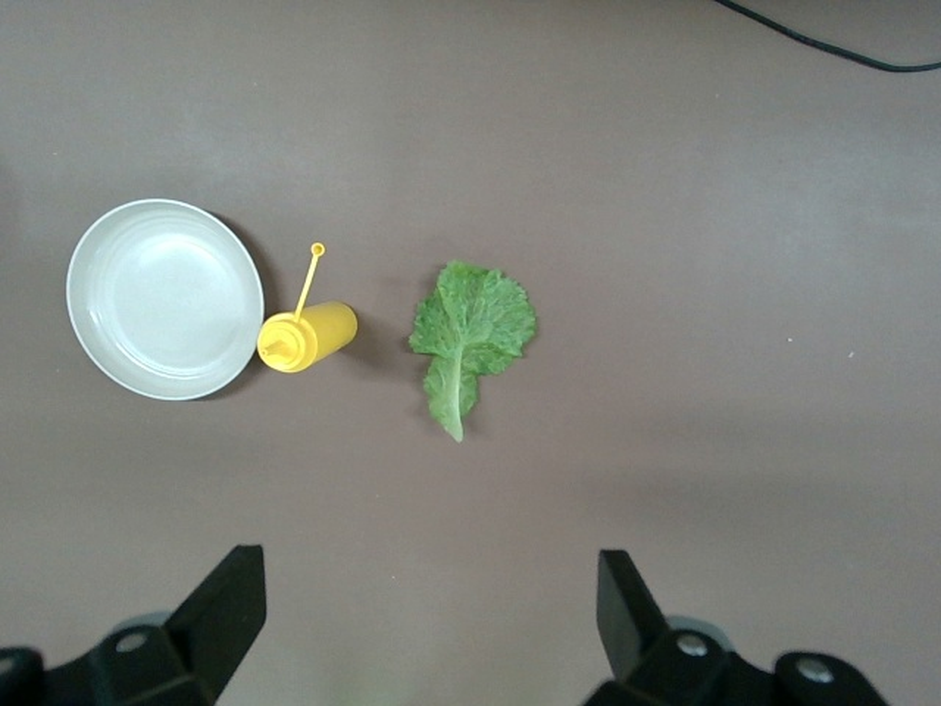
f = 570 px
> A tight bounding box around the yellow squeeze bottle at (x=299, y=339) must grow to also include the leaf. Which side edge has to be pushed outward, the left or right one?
Right
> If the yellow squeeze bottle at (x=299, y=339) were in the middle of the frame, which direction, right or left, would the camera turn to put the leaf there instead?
Right
